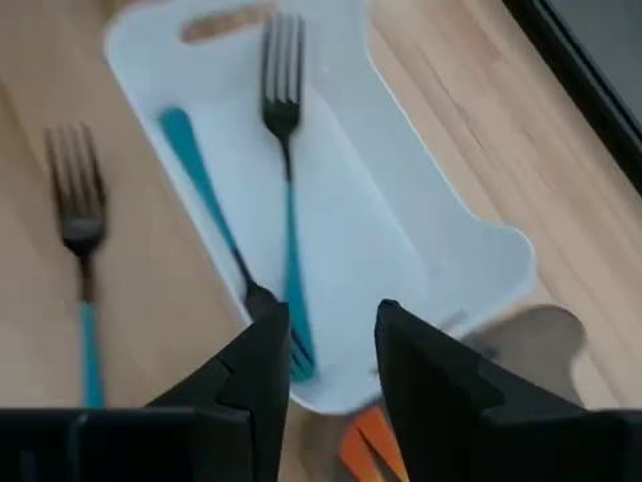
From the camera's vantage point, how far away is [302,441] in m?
0.233

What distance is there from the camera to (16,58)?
0.249m

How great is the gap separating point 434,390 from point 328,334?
0.179 meters

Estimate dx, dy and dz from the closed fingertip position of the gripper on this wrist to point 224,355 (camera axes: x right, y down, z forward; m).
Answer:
(-0.021, 0.001, -0.035)

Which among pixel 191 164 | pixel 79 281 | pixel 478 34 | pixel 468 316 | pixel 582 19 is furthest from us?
pixel 582 19

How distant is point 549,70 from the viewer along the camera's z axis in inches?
14.77

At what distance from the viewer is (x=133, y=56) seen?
0.194m

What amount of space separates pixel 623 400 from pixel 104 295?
0.337m

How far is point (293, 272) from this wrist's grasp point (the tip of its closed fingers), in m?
0.144

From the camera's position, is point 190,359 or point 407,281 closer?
point 190,359

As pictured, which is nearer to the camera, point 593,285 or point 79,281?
point 79,281

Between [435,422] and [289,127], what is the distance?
0.698ft

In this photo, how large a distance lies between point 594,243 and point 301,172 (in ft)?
0.752

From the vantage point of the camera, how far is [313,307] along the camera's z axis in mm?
253

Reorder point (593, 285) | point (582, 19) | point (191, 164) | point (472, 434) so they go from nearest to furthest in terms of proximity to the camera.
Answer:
point (472, 434) → point (191, 164) → point (593, 285) → point (582, 19)

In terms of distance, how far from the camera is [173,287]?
0.237 metres

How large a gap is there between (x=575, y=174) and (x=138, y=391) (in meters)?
0.346

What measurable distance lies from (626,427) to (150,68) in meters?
0.228

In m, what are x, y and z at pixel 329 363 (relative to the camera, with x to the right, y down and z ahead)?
(0.005, 0.069, 0.246)

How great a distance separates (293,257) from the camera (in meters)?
0.255

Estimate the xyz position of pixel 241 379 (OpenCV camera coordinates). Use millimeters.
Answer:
(-12, 21, 65)

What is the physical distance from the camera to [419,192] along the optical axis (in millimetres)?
262

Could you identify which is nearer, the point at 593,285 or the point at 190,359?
the point at 190,359

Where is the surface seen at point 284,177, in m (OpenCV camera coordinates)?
(-0.023, -0.040, 0.271)

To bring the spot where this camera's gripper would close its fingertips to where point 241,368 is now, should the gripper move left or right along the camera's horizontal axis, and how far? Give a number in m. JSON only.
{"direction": "left", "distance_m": 0.017}

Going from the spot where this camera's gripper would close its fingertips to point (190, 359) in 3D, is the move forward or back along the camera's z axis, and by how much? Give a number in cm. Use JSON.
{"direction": "forward", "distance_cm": 11.9}

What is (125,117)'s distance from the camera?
0.258 meters
